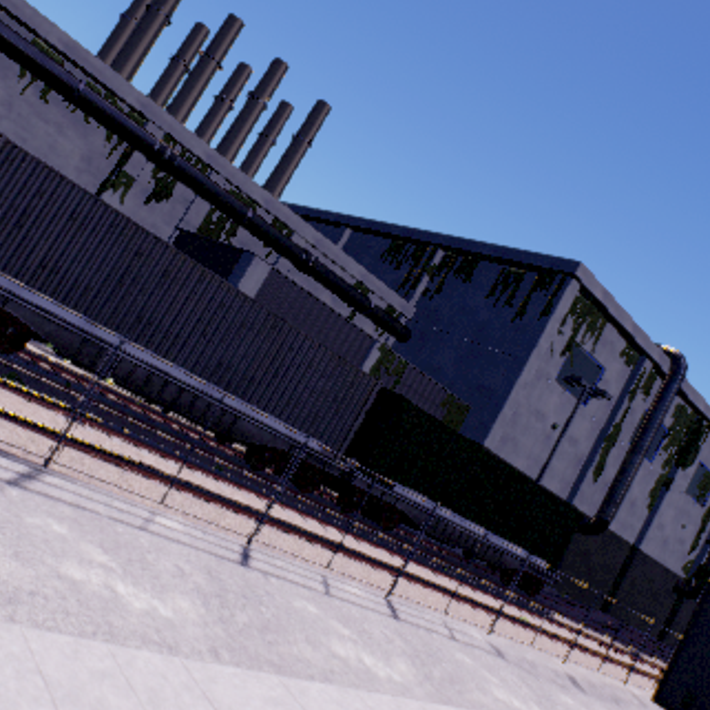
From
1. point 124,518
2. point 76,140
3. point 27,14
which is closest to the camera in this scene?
point 124,518

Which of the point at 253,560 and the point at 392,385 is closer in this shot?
the point at 253,560

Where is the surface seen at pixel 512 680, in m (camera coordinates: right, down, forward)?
(3.31, 6.88, 16.11)

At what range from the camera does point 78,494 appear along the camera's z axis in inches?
401

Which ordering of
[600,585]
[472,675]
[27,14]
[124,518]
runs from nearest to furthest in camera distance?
1. [124,518]
2. [472,675]
3. [27,14]
4. [600,585]

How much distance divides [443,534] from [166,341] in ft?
41.6

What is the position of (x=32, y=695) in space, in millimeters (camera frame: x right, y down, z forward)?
(-2256, 2338, 5011)

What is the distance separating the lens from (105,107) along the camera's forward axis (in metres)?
29.4

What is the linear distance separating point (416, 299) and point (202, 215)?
52.7 ft

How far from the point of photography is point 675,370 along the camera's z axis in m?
44.7

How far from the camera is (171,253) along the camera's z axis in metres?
16.2

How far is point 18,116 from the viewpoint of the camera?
2889cm

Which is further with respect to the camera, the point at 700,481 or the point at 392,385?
the point at 700,481

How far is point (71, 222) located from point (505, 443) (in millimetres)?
29163

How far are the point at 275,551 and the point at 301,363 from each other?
22.2 feet

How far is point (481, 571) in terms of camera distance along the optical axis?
29987mm

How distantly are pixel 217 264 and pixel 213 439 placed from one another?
1147 centimetres

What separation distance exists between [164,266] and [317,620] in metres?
8.72

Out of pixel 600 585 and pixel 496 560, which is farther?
pixel 600 585

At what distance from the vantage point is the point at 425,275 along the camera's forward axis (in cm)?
4528

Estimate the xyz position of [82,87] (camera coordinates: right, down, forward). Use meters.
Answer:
(-11.61, -11.47, 28.60)

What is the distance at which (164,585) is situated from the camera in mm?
9204

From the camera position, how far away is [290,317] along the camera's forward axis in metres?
30.4
